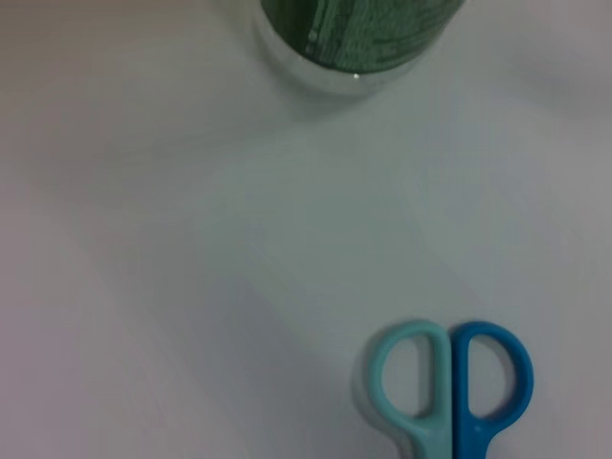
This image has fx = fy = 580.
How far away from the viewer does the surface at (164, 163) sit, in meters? around 0.191 meters
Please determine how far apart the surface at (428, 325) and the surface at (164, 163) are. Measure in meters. around 0.101 meters
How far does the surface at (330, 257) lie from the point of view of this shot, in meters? around 0.191 meters
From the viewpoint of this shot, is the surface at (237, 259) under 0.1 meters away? no
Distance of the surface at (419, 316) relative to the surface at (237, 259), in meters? around 0.062 meters
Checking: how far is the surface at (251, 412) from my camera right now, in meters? around 0.185 meters
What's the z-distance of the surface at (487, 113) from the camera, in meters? around 0.200 meters
